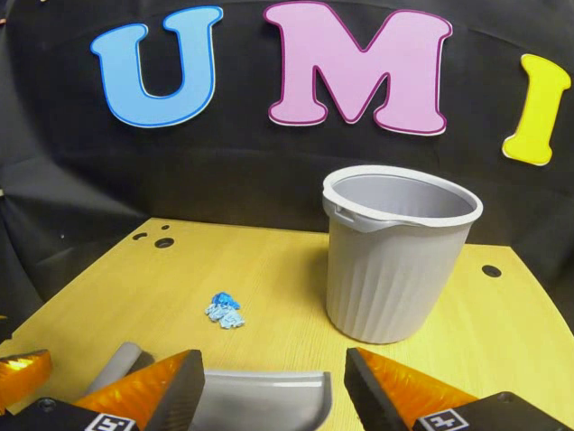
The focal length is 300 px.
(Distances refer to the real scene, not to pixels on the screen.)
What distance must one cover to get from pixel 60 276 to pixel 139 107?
0.68m

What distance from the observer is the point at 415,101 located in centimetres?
51.2

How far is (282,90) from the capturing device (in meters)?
0.56

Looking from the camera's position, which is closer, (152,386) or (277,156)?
(152,386)

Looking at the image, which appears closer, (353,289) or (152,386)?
(152,386)

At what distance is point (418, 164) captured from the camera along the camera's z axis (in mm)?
595

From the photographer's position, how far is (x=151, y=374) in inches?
4.12

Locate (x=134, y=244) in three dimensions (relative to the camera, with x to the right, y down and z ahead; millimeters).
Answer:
(-446, 93, 761)

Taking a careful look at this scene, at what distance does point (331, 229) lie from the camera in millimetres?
415

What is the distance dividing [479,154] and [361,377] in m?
0.64

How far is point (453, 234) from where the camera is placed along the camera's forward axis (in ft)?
1.02

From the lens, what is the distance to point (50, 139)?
684mm

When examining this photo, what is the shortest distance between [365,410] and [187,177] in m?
0.74

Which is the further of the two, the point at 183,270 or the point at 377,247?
the point at 183,270

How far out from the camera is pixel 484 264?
1.985ft

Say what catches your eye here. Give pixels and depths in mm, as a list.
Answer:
- grey dustpan (256, 412): 296 mm
- grey ribbed garbage bin (392, 255): 335 mm

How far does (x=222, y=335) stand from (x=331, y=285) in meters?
0.21

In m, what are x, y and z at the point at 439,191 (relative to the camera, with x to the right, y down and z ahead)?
(0.261, -0.050, 0.442)
